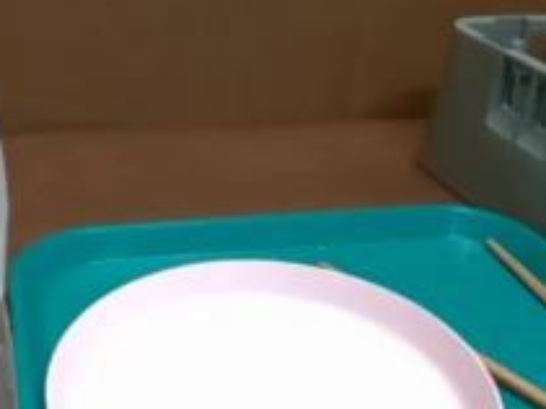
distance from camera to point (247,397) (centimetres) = 36.3
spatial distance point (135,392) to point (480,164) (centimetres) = 30.8
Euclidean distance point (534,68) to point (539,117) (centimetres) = 3.0
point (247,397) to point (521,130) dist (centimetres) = 27.0
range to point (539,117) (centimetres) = 52.3
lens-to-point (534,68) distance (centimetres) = 51.7
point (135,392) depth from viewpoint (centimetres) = 35.5
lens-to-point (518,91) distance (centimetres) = 53.6
